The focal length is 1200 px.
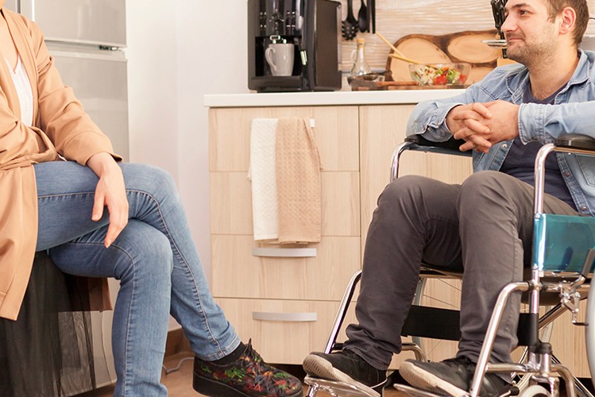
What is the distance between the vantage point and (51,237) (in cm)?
234

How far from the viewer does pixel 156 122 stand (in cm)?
415

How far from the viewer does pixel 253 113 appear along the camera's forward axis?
11.7 ft

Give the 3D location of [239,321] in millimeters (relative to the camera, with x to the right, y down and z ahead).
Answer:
(-174, 368, 3623)

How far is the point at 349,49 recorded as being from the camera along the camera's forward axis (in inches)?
159

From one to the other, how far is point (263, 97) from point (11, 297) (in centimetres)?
145

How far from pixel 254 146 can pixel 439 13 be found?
86cm

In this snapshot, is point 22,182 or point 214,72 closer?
point 22,182

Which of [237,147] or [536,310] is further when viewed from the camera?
[237,147]

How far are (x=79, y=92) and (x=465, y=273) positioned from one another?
1.43 m

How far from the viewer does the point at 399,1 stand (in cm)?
400

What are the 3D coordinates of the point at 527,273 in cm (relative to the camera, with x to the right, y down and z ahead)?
(49, 16, 256)

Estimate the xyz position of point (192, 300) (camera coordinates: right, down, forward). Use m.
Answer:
(-0.21, 0.21, 2.43)

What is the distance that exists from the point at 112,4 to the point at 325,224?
92cm

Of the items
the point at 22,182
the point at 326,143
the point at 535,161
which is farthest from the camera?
the point at 326,143

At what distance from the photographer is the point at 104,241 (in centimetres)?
238

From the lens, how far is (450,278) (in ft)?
8.81

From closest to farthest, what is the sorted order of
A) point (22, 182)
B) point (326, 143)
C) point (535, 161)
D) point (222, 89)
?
1. point (22, 182)
2. point (535, 161)
3. point (326, 143)
4. point (222, 89)

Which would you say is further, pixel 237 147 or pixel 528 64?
pixel 237 147

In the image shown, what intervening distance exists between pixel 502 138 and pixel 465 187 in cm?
18

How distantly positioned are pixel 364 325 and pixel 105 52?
140cm

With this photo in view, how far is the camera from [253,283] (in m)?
3.59

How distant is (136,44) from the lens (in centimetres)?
406
